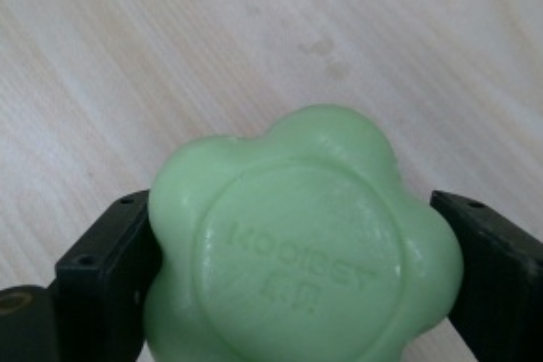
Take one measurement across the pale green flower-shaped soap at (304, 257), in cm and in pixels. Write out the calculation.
True span ~ 5.4 cm
Edges: (164, 252), (460, 263)
Apparent span = sqrt((460 - 164)**2 + (263 - 252)**2) = 296 px
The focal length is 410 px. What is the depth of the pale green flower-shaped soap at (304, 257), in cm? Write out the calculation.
Distance = focal length * true span / apparent span = 410 * 5.4 / 296 = 7.5 cm
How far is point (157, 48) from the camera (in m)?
0.148
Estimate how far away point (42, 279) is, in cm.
14.1
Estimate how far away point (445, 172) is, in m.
0.144
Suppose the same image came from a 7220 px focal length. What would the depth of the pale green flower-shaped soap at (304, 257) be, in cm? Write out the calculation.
Distance = focal length * true span / apparent span = 7220 * 5.4 / 296 = 131.7 cm
